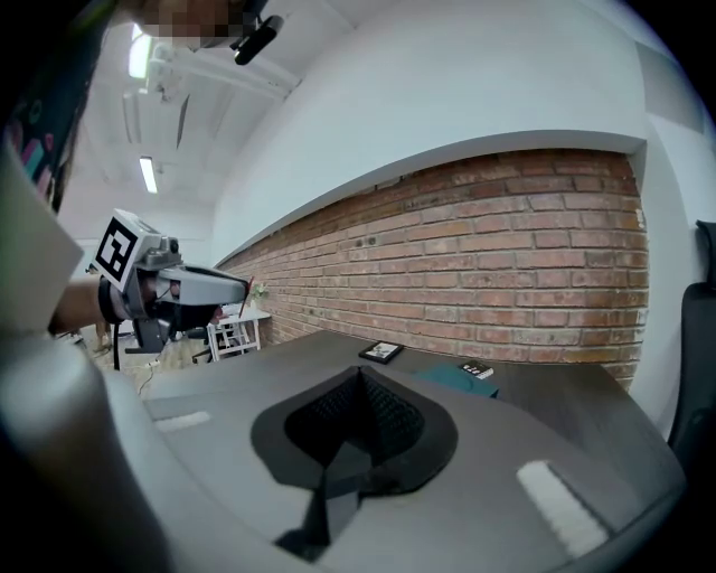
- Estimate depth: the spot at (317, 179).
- ~28.0 inches.
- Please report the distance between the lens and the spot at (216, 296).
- ~5.9 inches.
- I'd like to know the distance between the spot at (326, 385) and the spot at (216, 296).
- ~6.3 inches.
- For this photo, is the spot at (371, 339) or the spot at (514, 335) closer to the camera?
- The spot at (514, 335).
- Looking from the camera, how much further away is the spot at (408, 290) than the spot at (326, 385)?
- ~21.2 inches.
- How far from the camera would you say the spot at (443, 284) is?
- ~21.2 inches.
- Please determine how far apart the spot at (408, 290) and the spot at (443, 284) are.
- ~5.1 inches.
